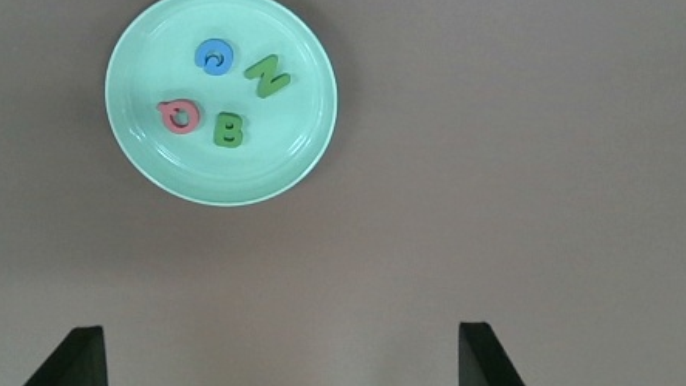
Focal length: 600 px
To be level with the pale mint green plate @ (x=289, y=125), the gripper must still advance 38.4 cm.
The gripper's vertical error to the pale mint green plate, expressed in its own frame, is 0.7 cm up.
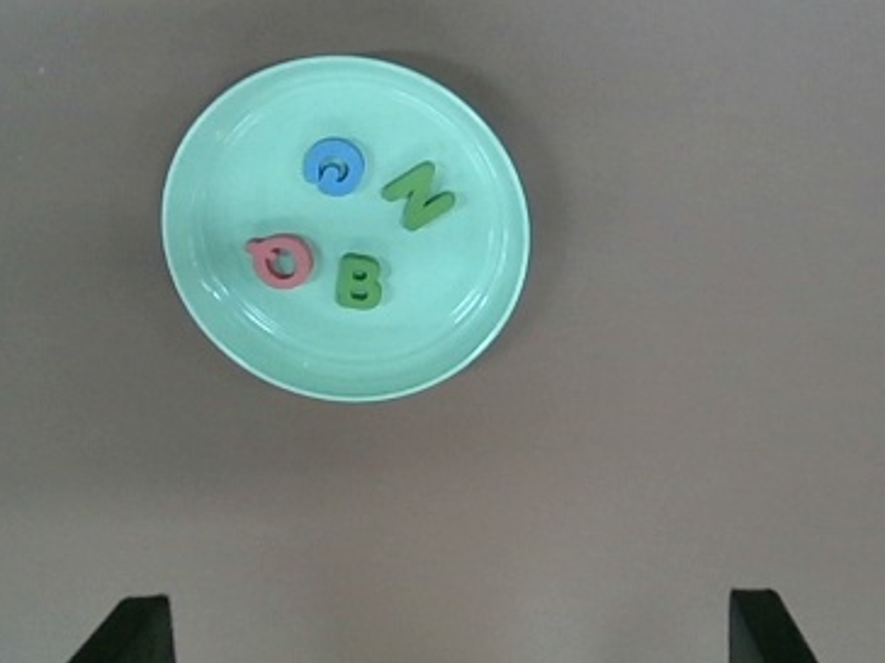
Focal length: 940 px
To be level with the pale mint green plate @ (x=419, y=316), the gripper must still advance 38.7 cm.
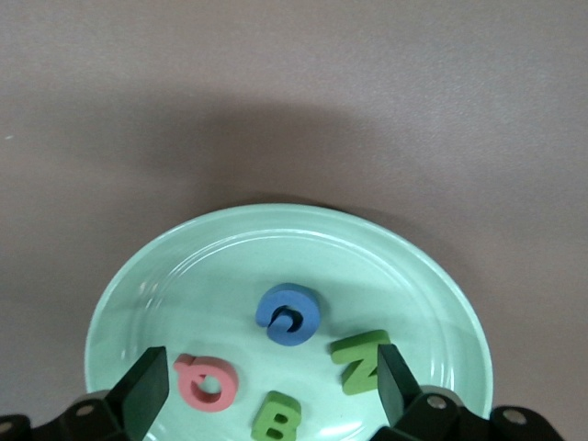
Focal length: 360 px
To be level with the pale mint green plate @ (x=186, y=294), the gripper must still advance 2.3 cm.
